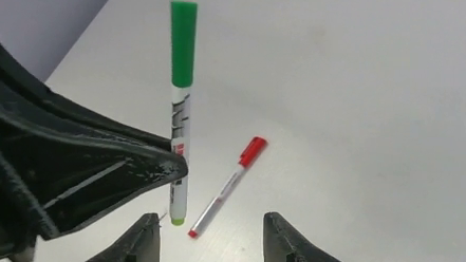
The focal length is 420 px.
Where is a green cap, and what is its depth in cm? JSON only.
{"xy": [184, 12], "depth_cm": 18.3}
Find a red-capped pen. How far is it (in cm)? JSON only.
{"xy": [257, 144], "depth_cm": 48.4}
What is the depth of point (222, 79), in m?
0.550
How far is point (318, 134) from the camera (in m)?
0.471
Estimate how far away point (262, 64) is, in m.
0.535
